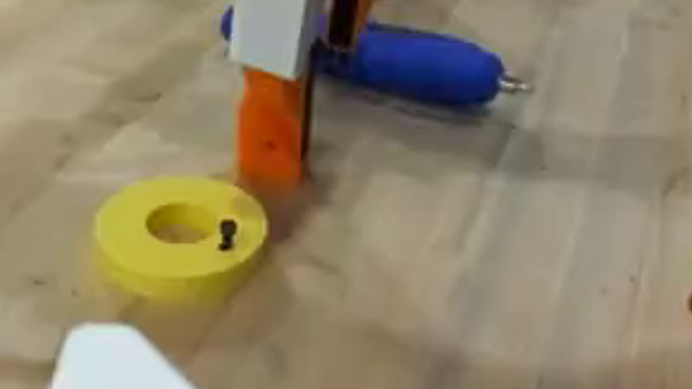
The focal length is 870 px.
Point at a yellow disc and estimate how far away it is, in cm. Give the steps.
Pixel: (182, 227)
Opposite edges: (94, 237), (266, 237)
Size in the image = 266 − 94 = 172 px
Physical size ≈ 8.7 cm
Distance from the camera = focal length × physical size ÷ size in the image = 870 × 8.7 ÷ 172 = 44.0 cm
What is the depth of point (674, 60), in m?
0.693
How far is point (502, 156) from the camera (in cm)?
55.6
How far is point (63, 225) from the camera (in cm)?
47.1
